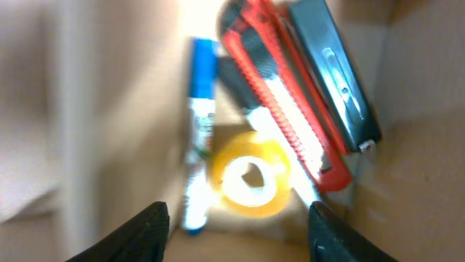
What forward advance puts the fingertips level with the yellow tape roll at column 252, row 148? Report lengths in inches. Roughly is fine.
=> 3
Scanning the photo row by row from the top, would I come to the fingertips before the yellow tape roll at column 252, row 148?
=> no
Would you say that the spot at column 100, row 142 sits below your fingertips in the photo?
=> no
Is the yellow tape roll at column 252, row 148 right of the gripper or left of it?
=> right
